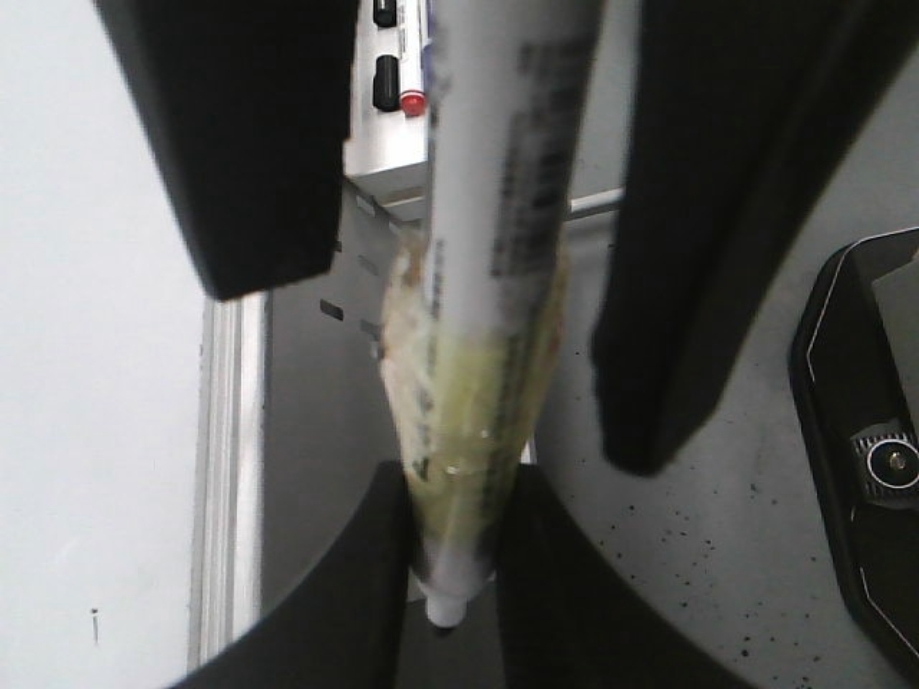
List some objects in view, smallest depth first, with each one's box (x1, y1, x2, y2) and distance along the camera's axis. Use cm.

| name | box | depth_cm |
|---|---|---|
| whiteboard | [0, 0, 204, 689] | 22.1 |
| black marker | [372, 55, 401, 112] | 42.8 |
| black plastic case | [790, 228, 919, 686] | 86.1 |

